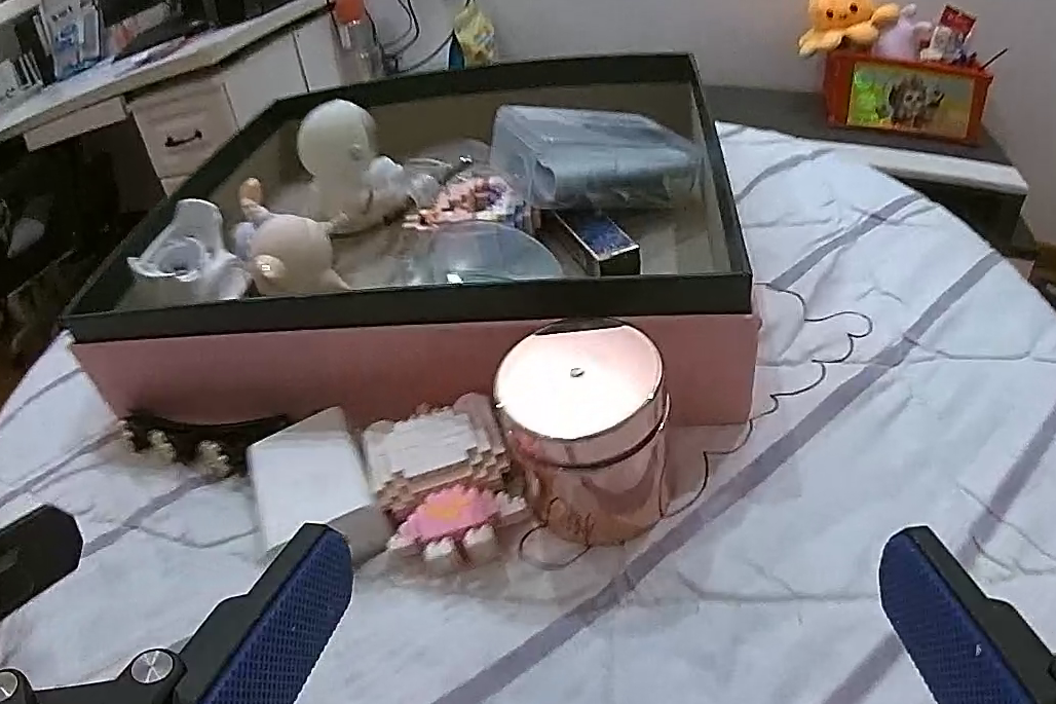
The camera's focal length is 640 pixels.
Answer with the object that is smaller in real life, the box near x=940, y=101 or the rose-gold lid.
The rose-gold lid.
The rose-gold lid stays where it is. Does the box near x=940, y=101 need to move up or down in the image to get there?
Down.
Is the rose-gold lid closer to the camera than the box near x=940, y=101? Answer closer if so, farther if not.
Closer.
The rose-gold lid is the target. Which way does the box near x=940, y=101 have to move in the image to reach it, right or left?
Left.
